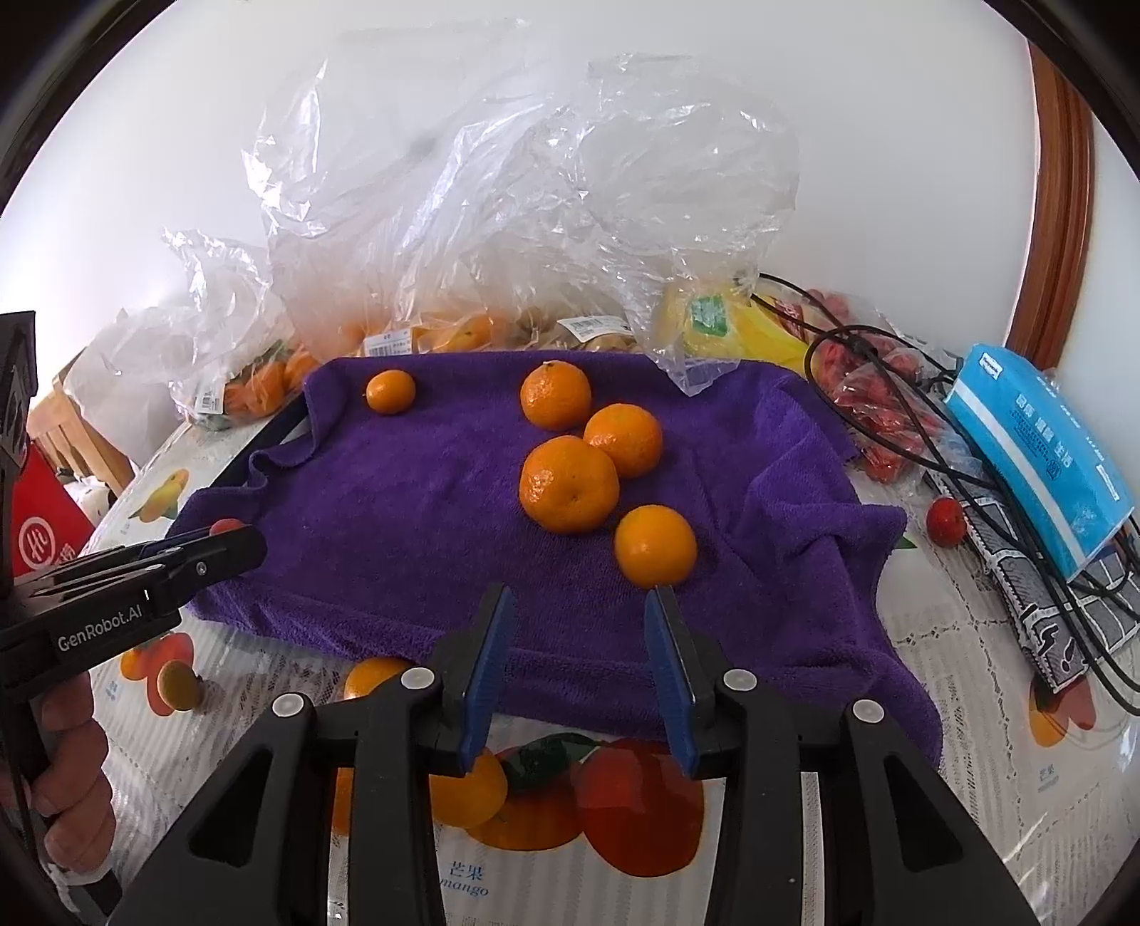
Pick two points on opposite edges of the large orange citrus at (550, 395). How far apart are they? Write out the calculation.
True size ~ 4.1 cm
Edge pixels: (520, 395), (591, 395)
Apparent size = 591 - 520 = 71 px
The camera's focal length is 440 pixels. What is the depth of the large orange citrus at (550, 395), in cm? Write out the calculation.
Distance from the camera = focal length * true size / apparent size = 440 * 4.1 / 71 = 25.4 cm
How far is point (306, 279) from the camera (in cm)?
21.7
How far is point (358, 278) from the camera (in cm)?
25.5
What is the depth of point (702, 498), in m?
0.208
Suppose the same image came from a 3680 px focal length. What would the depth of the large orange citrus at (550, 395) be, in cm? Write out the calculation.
Distance from the camera = focal length * true size / apparent size = 3680 * 4.1 / 71 = 212.5 cm
